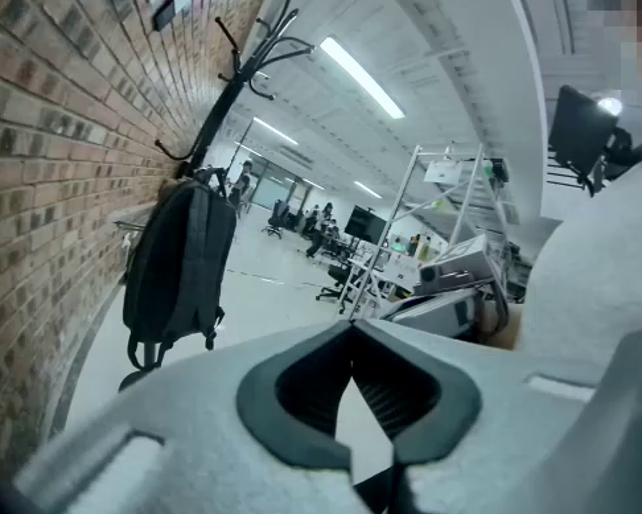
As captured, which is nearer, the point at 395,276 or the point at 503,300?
the point at 503,300

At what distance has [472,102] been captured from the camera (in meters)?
1.41

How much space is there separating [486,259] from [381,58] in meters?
2.54

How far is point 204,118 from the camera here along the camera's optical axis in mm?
1980

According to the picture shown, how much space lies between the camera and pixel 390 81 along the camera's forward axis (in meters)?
1.73

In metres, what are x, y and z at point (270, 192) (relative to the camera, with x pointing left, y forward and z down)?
(1.270, 4.692, -1.548)

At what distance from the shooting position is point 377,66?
5.254 ft

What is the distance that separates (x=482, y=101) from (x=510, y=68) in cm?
56.1

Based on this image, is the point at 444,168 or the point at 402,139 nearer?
the point at 444,168

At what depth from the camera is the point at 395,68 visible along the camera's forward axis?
149.7 cm

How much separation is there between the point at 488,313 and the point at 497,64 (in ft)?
7.40

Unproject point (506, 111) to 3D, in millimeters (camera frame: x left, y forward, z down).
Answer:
(-1956, 1219, -1525)

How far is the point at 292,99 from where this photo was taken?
3.12 meters

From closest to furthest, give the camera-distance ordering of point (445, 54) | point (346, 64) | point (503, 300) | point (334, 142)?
point (503, 300) < point (445, 54) < point (346, 64) < point (334, 142)

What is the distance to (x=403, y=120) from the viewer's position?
2379 mm

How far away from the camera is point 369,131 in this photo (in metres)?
3.14

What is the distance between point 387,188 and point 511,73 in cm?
385.0
